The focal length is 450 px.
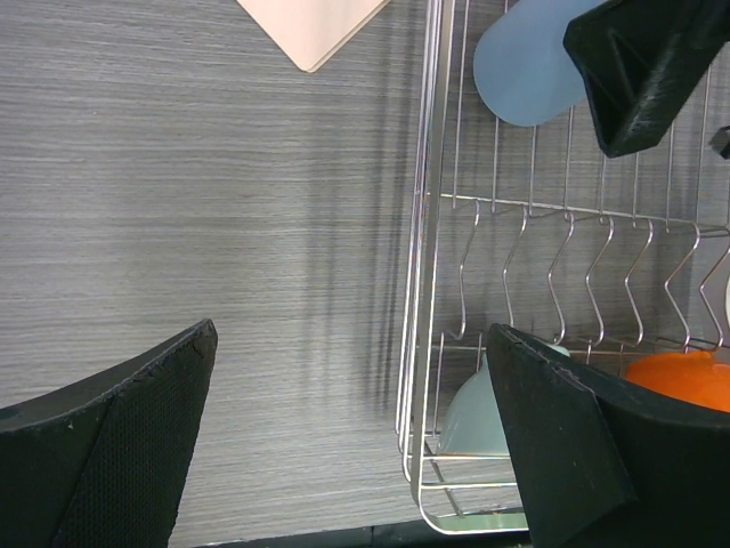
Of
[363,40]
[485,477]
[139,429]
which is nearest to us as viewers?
[139,429]

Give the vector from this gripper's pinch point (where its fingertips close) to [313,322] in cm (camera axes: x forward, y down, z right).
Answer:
(17.3, 1.5, -3.5)

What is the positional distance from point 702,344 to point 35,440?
1.499 ft

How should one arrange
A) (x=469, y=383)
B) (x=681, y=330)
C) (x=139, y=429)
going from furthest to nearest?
(x=681, y=330) → (x=469, y=383) → (x=139, y=429)

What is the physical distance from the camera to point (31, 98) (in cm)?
28.2

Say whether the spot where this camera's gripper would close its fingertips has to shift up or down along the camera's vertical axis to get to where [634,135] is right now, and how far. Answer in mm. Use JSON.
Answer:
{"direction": "up", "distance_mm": 73}

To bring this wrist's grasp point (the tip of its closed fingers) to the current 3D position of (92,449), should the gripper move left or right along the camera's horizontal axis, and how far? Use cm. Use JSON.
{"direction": "left", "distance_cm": 4.5}

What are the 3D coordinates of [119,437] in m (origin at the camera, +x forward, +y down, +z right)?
(0.087, 0.032, -0.049)

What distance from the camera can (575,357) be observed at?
14.43 inches

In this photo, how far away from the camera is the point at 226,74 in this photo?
0.30m

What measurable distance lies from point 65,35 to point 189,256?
0.16 metres

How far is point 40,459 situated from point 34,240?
28.0 cm

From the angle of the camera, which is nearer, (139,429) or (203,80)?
(139,429)

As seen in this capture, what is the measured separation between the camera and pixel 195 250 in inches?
12.01

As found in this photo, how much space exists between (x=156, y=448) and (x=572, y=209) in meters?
0.35

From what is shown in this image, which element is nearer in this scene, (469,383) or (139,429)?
(139,429)

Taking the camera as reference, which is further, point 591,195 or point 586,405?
point 591,195

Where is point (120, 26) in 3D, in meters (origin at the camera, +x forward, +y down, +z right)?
(0.290, -0.163, -0.161)

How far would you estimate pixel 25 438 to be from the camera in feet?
0.20

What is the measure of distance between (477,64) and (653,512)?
308 millimetres

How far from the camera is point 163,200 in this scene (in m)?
0.30

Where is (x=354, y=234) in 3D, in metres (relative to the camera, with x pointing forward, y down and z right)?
(0.326, -0.030, -0.009)

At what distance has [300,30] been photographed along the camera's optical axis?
0.31 m

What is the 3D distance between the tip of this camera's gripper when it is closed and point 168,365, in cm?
6.0

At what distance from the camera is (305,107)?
0.32 metres

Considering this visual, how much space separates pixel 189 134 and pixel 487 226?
0.741 ft

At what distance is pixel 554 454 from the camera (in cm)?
10.1
